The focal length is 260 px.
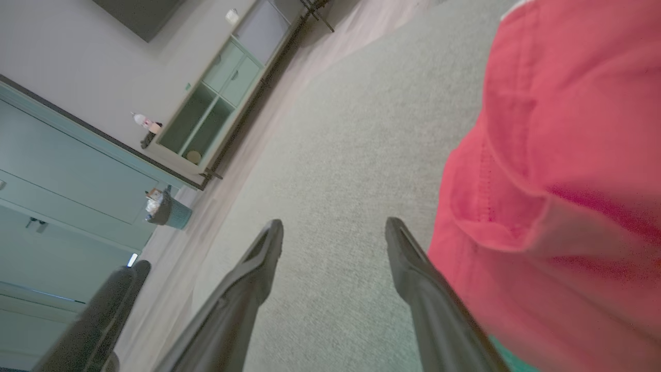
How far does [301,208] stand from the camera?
251mm

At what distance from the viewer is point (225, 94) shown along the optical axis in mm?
1931

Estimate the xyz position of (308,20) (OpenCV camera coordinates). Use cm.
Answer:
(-22.5, -189.4, 254.4)

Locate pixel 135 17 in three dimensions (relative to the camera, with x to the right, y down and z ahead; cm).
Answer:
(-133.0, -129.2, 165.7)

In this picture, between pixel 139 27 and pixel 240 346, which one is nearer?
pixel 240 346

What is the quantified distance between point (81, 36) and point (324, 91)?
2211 millimetres

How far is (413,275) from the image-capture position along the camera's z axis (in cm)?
7.8

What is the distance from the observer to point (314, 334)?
173 millimetres

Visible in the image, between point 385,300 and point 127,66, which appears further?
point 127,66

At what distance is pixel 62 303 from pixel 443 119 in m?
3.328

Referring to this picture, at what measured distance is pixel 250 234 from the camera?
1.023 feet

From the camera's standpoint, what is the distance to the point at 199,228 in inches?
69.08

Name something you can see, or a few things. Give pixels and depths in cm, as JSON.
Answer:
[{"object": "green cabinet", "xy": [216, 103], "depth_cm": 194.6}, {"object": "bin", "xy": [165, 209], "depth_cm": 186.5}]

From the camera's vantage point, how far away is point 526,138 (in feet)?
0.285

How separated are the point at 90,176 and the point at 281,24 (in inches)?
82.83

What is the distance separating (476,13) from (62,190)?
9.778 ft

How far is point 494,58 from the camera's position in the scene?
111mm

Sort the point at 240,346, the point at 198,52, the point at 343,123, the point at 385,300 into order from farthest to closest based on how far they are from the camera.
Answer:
1. the point at 198,52
2. the point at 343,123
3. the point at 385,300
4. the point at 240,346
